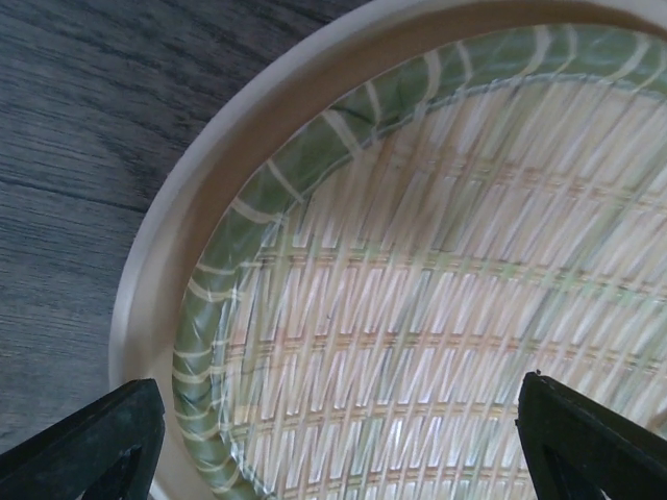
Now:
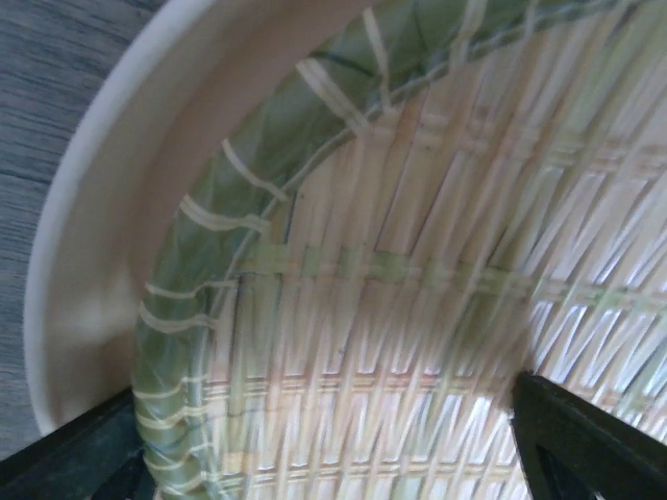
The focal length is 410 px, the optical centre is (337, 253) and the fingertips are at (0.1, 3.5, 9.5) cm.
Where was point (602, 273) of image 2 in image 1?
[505, 252]
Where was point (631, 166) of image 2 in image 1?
[519, 180]
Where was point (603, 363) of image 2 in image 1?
[508, 317]
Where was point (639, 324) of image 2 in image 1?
[529, 287]
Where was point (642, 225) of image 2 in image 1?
[527, 218]
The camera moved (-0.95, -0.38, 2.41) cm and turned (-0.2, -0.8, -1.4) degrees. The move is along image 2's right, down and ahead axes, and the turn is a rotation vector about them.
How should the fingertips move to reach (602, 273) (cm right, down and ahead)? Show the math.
Same point in image 1: (505, 252)
Lens distortion: small
With the camera's turn undone = (505, 252) rotated by (0.2, 0.8, 1.4) degrees = (512, 255)
Shift in x = 512 - 602 = -90 px
Pixels from centre = 512 - 337 = 175 px
Depth = (focal length * move right - pixels from centre * move ahead) / shift = (410 * (-0.95) - 175 * 2.41) / (-90) = (-389.5 - 421.75) / (-90) = -811.25 / (-90) = 9.0 cm
Right of the camera = (x - centre x) * depth / focal length = (602 - 337) * 9.0 / 410 = 5.8 cm
Down from the camera = (y - centre y) * depth / focal length = (273 - 253) * 9.0 / 410 = 0.4 cm
Offset = (right, down, depth) - fingertips = (5.8, 0.4, 9.0) - (0.1, 3.5, 9.5) = (5.7, -3.1, -0.5) cm
Would closing now pinch that exact spot? no
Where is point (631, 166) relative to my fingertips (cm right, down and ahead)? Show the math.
Same point in image 1: (519, 180)
Lens distortion: small
With the camera's turn undone = (519, 180) rotated by (0.2, 0.8, 1.4) degrees = (528, 183)
Shift in x = 528 - 631 = -103 px
Pixels from centre = 528 - 337 = 191 px
Depth = (focal length * move right - pixels from centre * move ahead) / shift = (410 * (-0.95) - 191 * 2.41) / (-103) = (-389.5 - 460.31) / (-103) = -849.81 / (-103) = 8.3 cm
Right of the camera = (x - centre x) * depth / focal length = (631 - 337) * 8.3 / 410 = 6.0 cm
Down from the camera = (y - centre y) * depth / focal length = (166 - 253) * 8.3 / 410 = -1.8 cm
Offset = (right, down, depth) - fingertips = (6.0, -1.8, 8.3) - (0.1, 3.5, 9.5) = (5.9, -5.3, -1.2) cm
Would closing now pinch that exact spot? no
